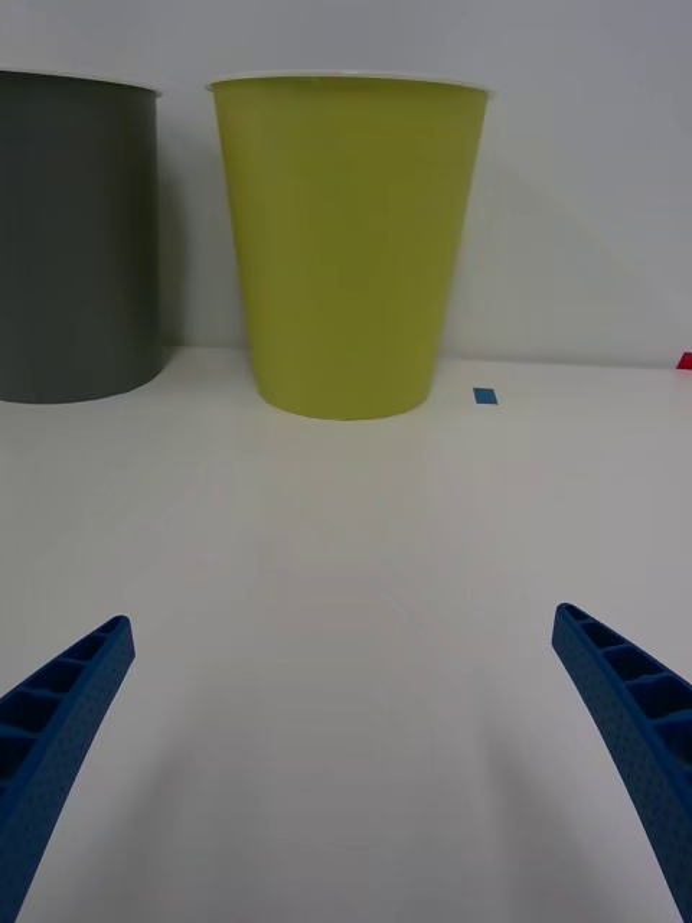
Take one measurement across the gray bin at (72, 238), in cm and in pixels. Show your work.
Real size: about 22.8 cm
Edges: (84, 80), (84, 400)
Size in the image = 400 - 80 = 320 px
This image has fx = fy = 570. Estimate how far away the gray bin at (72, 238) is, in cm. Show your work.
Distance = focal length * real size / size in the image = 570 * 22.8 / 320 = 40.6 cm
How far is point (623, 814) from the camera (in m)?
0.184
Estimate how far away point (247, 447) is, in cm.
40.4
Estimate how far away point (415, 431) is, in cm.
43.7
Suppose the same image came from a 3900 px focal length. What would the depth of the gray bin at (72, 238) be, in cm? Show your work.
Distance = focal length * real size / size in the image = 3900 * 22.8 / 320 = 277.9 cm
